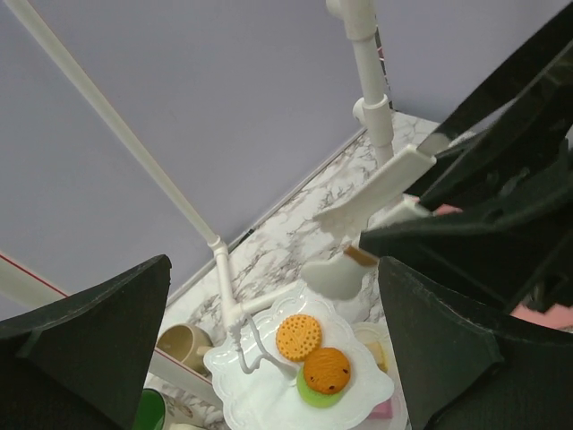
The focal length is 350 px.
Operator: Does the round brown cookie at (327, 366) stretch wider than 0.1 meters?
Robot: No.
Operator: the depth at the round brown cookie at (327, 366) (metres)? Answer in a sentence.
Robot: The distance from the camera to the round brown cookie at (327, 366) is 0.318 meters.
